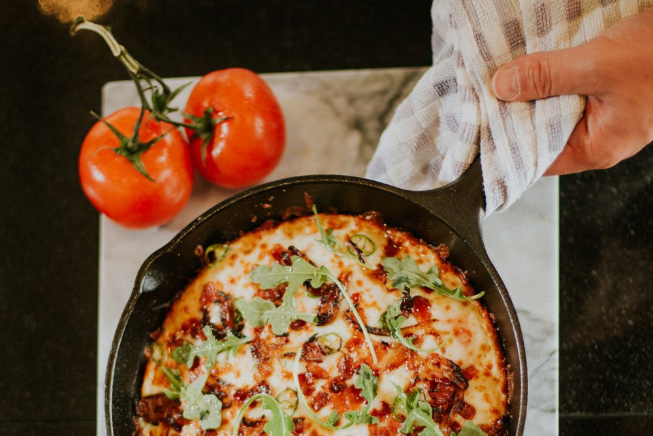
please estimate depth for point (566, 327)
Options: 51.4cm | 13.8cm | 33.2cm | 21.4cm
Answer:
51.4cm
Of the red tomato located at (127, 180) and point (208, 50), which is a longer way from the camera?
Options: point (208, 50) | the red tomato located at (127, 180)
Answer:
point (208, 50)
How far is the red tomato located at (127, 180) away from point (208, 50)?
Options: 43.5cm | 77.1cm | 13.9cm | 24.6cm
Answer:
13.9cm
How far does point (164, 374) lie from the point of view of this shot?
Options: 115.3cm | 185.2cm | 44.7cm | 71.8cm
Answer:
44.7cm
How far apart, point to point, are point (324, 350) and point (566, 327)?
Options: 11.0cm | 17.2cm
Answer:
17.2cm
